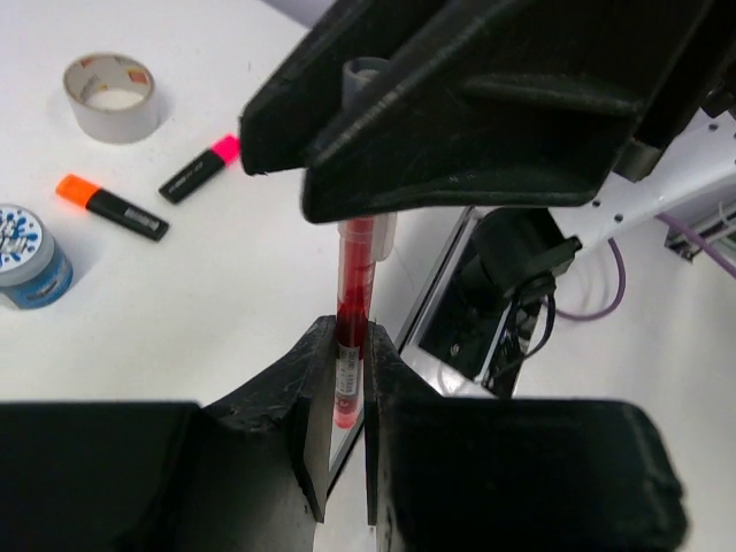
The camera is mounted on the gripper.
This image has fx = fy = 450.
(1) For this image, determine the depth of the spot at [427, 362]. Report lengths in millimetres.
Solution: About 460 mm from the camera.
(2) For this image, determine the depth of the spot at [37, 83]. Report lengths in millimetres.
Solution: About 487 mm from the camera.
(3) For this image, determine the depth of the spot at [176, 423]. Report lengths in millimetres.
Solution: About 37 mm from the camera.
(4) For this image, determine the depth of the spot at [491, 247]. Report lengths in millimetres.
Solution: About 405 mm from the camera.
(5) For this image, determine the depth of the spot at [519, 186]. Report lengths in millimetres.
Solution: About 105 mm from the camera.
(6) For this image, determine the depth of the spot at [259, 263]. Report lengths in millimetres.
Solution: About 467 mm from the camera.
